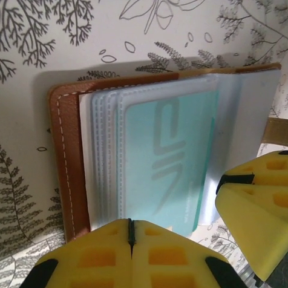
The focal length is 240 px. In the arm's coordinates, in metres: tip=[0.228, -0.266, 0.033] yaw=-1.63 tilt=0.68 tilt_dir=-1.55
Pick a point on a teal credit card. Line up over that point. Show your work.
Teal credit card: at (167, 164)
Going straight down, the gripper lands at: (118, 220)
Gap right in the image ~ 0.027 m
Gap up in the image ~ 0.018 m
Image right, in the arm's axes = (cos(yaw), sin(yaw)) = (cos(-1.63), sin(-1.63)) = (-0.059, -0.998)
Image up, in the arm's axes = (-sin(yaw), cos(yaw)) = (0.998, -0.059)
Move = gap right * image right + gap up * image up = 0.027 * (-0.059, -0.998) + 0.018 * (0.998, -0.059) = (0.016, -0.028) m
New position = tip + move = (0.228, -0.266) + (0.016, -0.028) = (0.244, -0.294) m
Distance to move = sqrt(0.016**2 + (-0.028)**2) = 0.032 m
Already lined up (within 0.02 m)? 0.032 >= 0.02, so no
